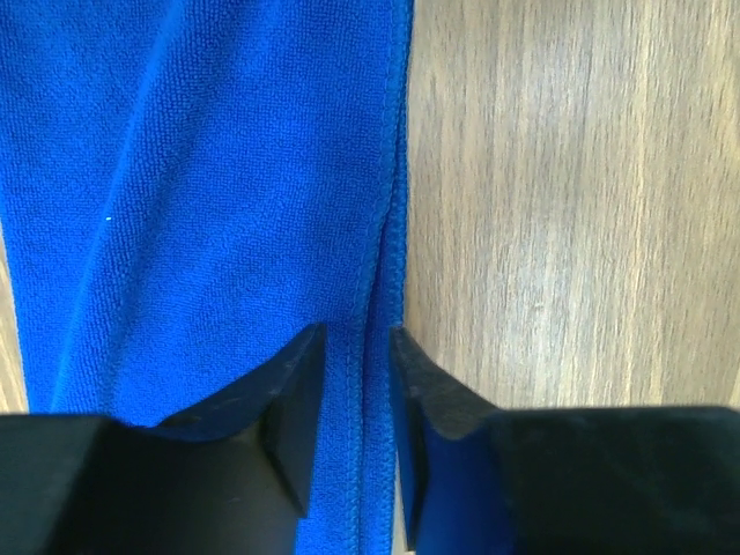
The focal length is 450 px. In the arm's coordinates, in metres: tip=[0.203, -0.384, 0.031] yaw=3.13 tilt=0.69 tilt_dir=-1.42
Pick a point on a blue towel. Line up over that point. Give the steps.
Blue towel: pixel (204, 150)
Going straight down, the gripper lands at: (361, 323)
Error right in the image ≈ -0.051 m
Error up in the image ≈ 0.059 m
Image right, in the arm's axes = (cos(yaw), sin(yaw)) = (cos(3.13), sin(3.13)) = (-1.000, 0.012)
Image up, in the arm's axes = (-sin(yaw), cos(yaw)) = (-0.012, -1.000)
Move = error right × image right + error up × image up = -0.051 × (-1.000, 0.012) + 0.059 × (-0.012, -1.000) = (0.050, -0.060) m
New position = tip + move = (0.203, -0.384) + (0.050, -0.060) = (0.253, -0.444) m
Distance to move = √(0.050² + (-0.060)²) = 0.078 m
Lined up to begin with (within 0.02 m)? 0.078 ≥ 0.02, so no
